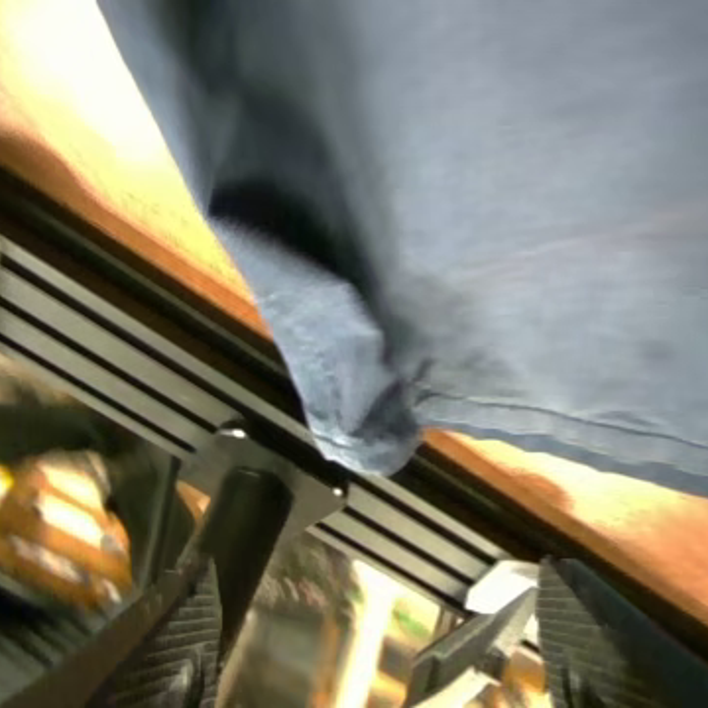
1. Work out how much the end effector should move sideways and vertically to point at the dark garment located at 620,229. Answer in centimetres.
Right by 4.8 centimetres; up by 3.9 centimetres.
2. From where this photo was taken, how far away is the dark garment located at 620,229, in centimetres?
13.4 centimetres.
